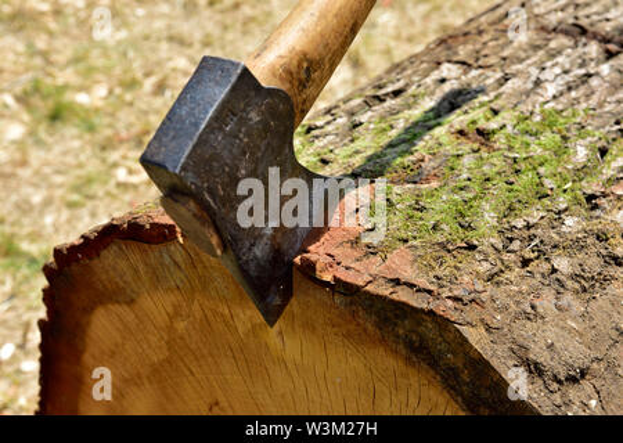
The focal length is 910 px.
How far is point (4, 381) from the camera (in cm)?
90.6
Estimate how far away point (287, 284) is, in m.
0.621
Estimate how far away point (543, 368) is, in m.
0.572
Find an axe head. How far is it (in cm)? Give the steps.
Location: (220, 162)
Opposite edges: (204, 60), (270, 323)
Apparent size = √((270 − 204)² + (323 − 60)²) = 271 px
Actual size ≈ 17.1 cm
Depth = focal length × actual size / apparent size = 910 × 17.1 / 271 = 57.4 cm
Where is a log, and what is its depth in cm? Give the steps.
Location: (211, 337)
Opposite edges: (49, 303), (460, 407)
Apparent size = √((460 − 49)² + (407 − 303)²) = 424 px
Actual size ≈ 32.1 cm
Depth = focal length × actual size / apparent size = 910 × 32.1 / 424 = 68.9 cm
